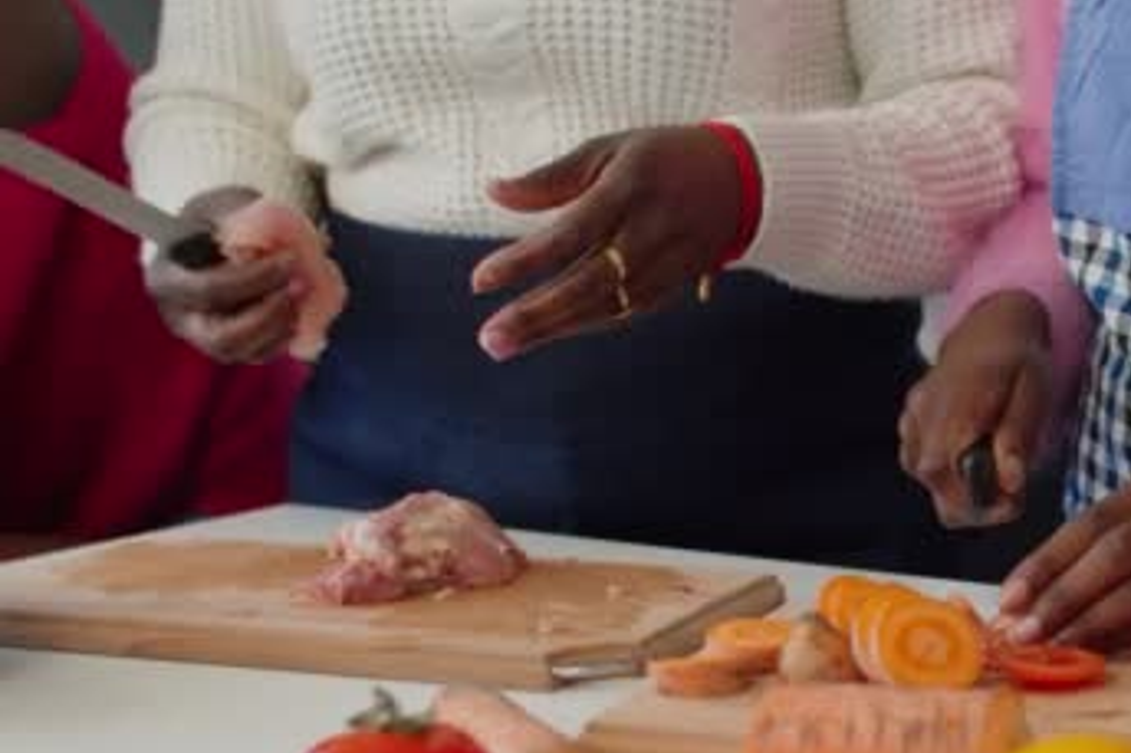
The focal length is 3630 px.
> Checking: how far is the raw chicken meat at <419, 554> from the sliced carrot at <876, 748>, in metres?
0.35
